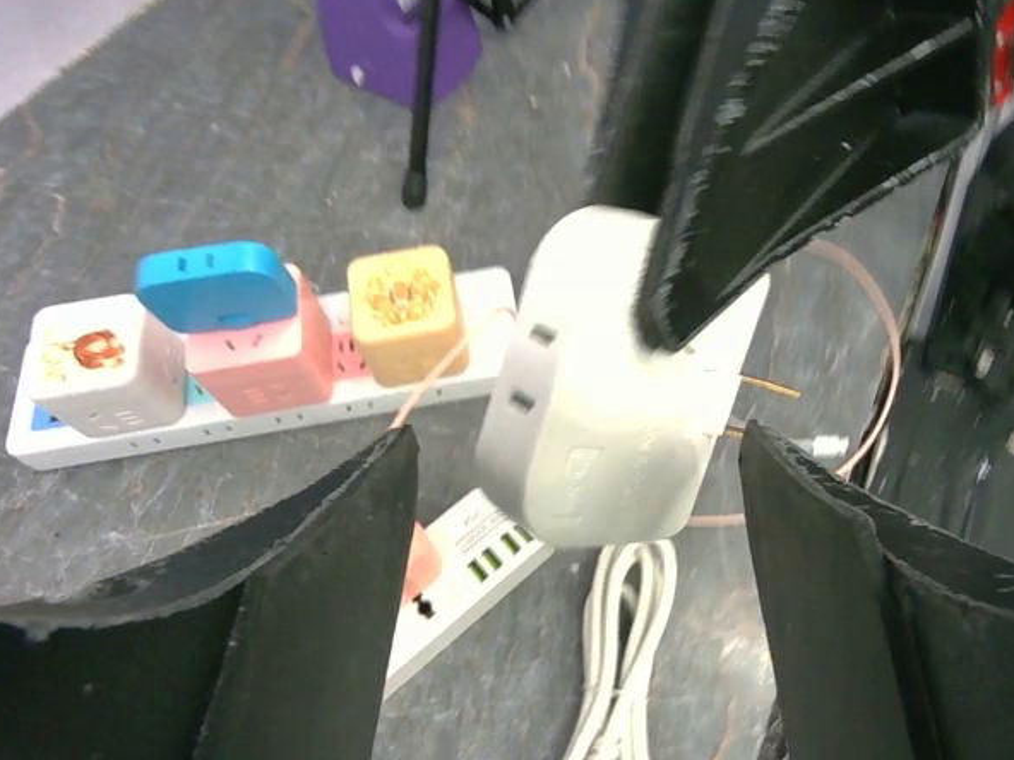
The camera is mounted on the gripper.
<question>With x increasing to the right across the image, is the x-coordinate of the plug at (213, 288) less than that of the white power strip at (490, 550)?</question>
<answer>yes</answer>
<question>If the photo were cut vertically halfway between the white power strip and the plug, would the white power strip be on the left or right piece?</question>
<answer>right</answer>
<question>Counting pixel rows from the top of the image, which of the white socket block at (101, 374) or the white power strip has the higher row index?</question>
<answer>the white power strip</answer>
<question>Looking from the bottom of the picture upward, is the plug seen later than the white power strip?</question>
<answer>yes</answer>
